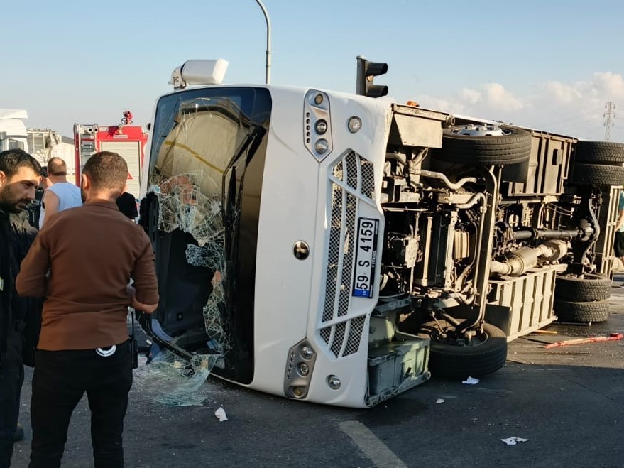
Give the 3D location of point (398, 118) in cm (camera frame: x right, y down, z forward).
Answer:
(62, -83, 445)

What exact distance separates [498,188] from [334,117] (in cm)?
223

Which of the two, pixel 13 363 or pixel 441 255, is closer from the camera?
pixel 13 363

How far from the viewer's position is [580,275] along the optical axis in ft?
27.0

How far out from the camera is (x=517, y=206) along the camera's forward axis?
22.8 ft

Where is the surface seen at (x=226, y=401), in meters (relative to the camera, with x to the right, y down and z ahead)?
(-0.64, 1.27, 4.67)

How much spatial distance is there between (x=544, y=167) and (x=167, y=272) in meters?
4.26

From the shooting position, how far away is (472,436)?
4.29m

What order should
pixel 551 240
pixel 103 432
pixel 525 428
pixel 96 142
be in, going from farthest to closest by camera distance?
pixel 96 142, pixel 551 240, pixel 525 428, pixel 103 432

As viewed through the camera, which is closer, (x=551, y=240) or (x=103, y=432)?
(x=103, y=432)

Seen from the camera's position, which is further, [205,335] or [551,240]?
[551,240]

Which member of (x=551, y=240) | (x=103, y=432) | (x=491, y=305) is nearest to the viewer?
(x=103, y=432)

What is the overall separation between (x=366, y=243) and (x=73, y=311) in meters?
2.15

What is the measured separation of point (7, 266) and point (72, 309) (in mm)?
619

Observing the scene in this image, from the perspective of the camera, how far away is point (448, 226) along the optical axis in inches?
204

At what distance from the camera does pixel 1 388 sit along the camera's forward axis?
3.06 metres

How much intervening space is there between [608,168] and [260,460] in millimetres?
6002

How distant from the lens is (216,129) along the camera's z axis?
4686 millimetres

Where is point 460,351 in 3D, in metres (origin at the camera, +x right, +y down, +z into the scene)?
(1.28, 1.02, 5.39)

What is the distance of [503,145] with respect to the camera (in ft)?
17.8

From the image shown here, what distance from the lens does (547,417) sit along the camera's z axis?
4736 mm

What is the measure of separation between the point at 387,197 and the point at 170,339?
213 centimetres

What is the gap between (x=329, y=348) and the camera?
14.4 ft
